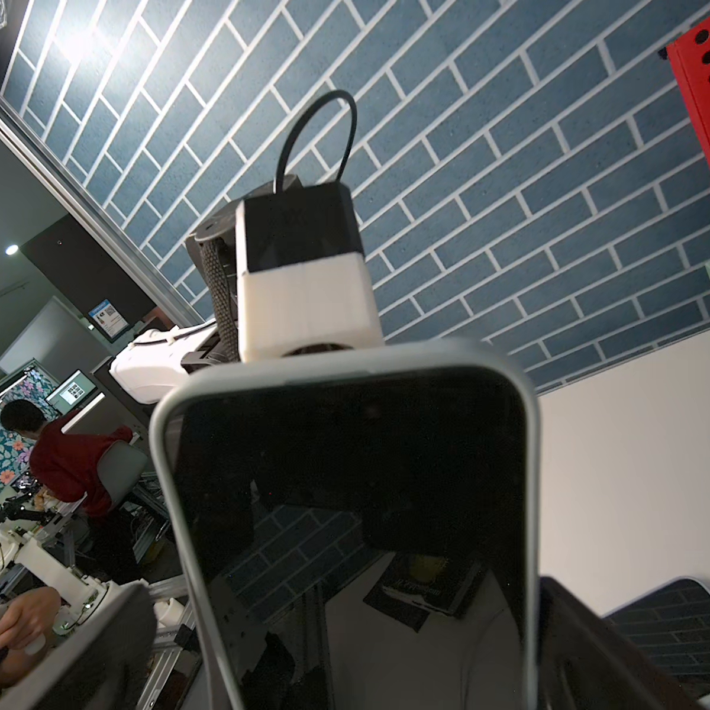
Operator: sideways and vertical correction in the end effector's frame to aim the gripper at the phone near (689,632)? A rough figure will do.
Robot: right by 27 centimeters, down by 21 centimeters
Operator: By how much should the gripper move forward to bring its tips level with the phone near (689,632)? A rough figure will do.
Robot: roughly 12 centimeters
